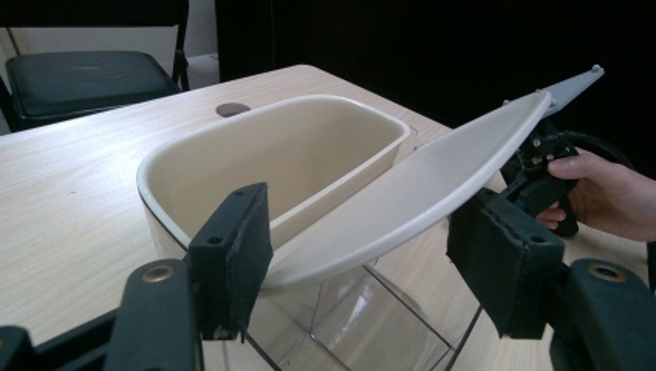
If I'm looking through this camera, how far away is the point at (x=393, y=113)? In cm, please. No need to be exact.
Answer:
56
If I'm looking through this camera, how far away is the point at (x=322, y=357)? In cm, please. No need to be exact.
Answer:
23
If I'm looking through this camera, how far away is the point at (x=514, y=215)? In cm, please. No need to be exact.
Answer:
8
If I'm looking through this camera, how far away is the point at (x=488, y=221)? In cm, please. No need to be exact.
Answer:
8
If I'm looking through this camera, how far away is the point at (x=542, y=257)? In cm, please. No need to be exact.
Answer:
7
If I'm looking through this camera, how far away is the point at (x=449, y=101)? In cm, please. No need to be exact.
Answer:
88
